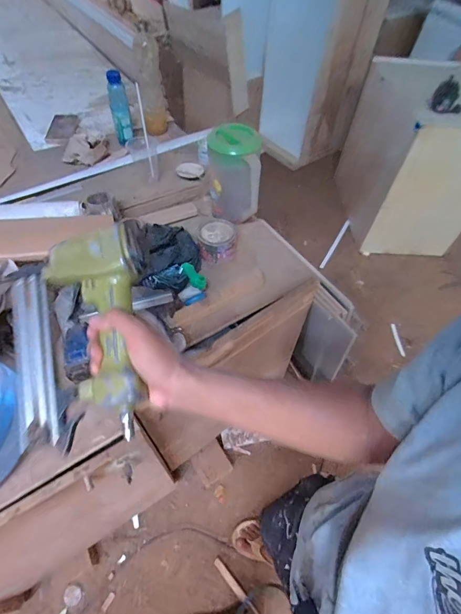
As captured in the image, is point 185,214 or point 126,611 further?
point 126,611

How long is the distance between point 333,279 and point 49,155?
1928 mm

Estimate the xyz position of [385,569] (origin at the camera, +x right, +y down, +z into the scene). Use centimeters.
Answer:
(12.6, 21.3, 26.9)

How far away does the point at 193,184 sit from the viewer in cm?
105.5

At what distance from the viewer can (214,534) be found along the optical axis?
127.9 centimetres

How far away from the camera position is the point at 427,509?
0.757 feet

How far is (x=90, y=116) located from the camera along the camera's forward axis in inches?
51.76

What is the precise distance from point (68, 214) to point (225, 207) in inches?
15.88

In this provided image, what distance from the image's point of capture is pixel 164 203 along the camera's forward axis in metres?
1.037

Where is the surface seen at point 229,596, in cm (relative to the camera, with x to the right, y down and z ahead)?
(-0.3, 103.9, 119.2)

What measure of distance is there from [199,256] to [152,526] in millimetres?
1079

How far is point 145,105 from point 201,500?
1510 millimetres

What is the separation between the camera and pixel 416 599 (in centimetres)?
23.2

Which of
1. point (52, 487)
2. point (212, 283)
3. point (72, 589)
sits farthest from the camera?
point (72, 589)

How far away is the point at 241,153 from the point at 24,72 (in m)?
1.384

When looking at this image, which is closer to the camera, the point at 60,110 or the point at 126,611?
the point at 126,611

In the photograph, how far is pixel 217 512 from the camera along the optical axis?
1.300 metres

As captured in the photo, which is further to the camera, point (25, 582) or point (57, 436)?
point (25, 582)

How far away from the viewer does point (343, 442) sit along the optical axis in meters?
0.373

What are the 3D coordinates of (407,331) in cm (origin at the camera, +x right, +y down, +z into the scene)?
(102.1, 14.4, 192.1)

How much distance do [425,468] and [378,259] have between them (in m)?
2.370

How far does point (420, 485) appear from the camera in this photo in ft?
0.816

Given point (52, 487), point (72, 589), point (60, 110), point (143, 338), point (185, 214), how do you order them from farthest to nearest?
point (60, 110) > point (72, 589) > point (185, 214) > point (52, 487) > point (143, 338)
